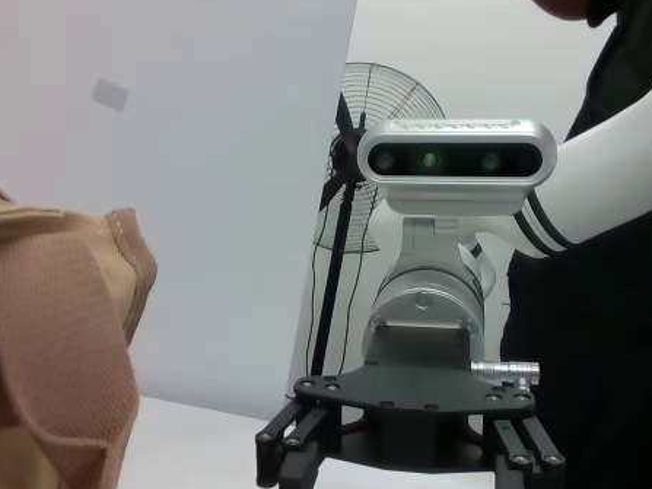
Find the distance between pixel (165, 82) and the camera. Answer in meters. 0.777 meters or so.
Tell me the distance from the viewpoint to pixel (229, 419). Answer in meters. Around 0.776 meters.
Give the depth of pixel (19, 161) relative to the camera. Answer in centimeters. 79.0 centimeters, roughly.
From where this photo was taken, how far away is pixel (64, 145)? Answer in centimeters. The depth is 78.8 centimeters.
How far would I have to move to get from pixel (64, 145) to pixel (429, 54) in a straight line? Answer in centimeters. I'd say 150.8 centimeters.
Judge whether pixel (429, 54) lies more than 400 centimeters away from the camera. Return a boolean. False
